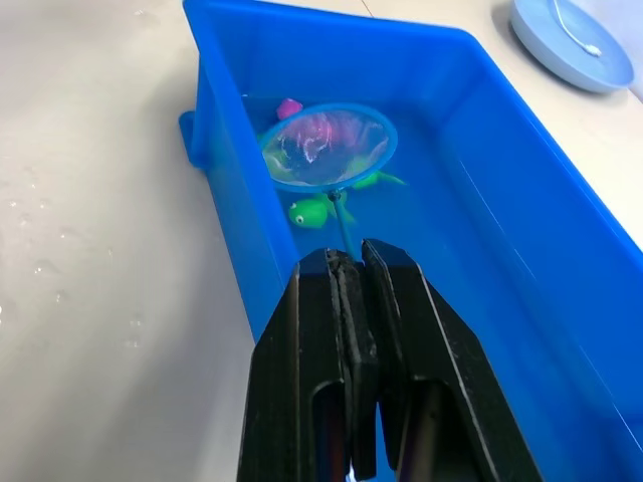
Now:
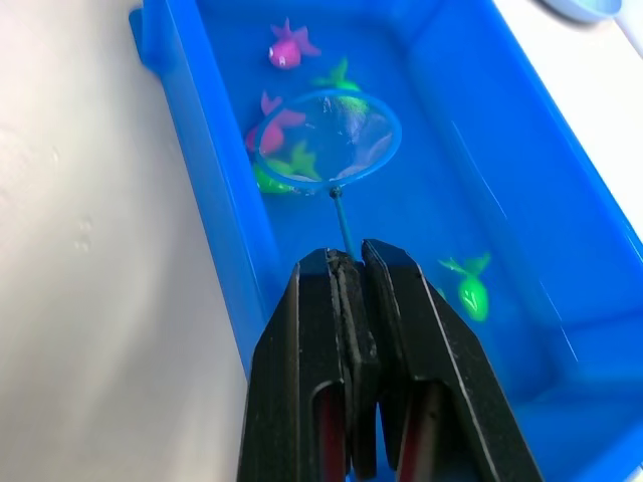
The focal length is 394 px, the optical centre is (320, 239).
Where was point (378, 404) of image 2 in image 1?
on the gripper
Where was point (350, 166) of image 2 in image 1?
moved
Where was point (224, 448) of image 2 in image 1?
out of view
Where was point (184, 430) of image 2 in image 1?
out of view
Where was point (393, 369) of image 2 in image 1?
on the gripper
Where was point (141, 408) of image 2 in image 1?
out of view
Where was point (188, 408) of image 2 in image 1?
out of view
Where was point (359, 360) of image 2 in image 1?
on the gripper
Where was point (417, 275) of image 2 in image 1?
on the gripper
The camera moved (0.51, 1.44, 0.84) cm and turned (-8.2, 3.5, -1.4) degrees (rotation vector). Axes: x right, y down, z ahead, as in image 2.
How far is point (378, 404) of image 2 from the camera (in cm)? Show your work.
Match in image 1: it moves with the camera, so can't triangulate
Depth by eye ~ 6.4 cm
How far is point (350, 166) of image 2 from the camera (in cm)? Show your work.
Match in image 1: it moved, so can't triangulate
Depth by eye ~ 17.6 cm
